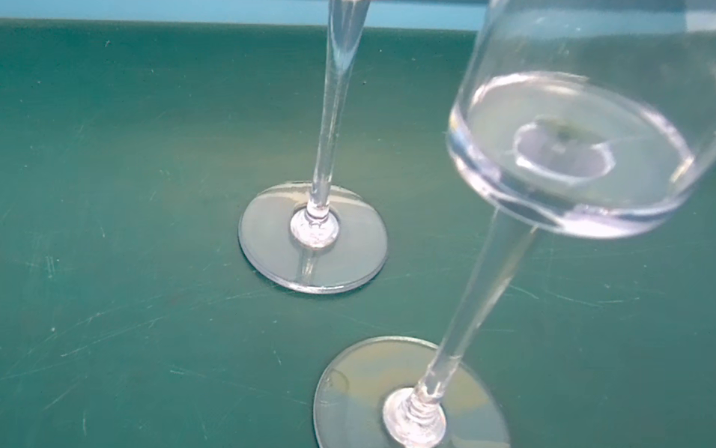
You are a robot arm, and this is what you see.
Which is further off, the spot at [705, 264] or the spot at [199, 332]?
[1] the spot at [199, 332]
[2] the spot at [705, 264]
2
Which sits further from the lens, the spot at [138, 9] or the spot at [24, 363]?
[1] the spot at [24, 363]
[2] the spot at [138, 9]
2
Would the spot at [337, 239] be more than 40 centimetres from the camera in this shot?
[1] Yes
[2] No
2
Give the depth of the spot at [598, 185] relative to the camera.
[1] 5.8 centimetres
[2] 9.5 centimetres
2
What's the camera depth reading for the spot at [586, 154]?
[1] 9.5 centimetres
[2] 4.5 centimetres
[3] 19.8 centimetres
1
